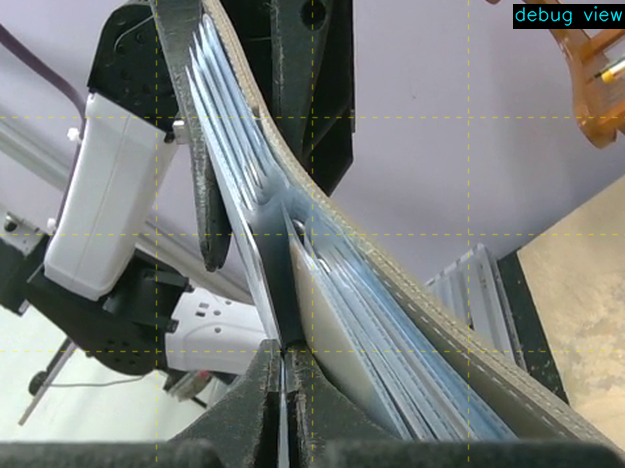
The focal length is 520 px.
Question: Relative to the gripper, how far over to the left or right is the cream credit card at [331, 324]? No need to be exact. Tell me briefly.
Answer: 1 cm right, more or less.

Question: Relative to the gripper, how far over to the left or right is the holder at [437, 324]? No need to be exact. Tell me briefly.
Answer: It comes to 3 cm right.

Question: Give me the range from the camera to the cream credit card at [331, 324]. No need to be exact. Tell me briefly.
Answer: Looks like 12 cm.

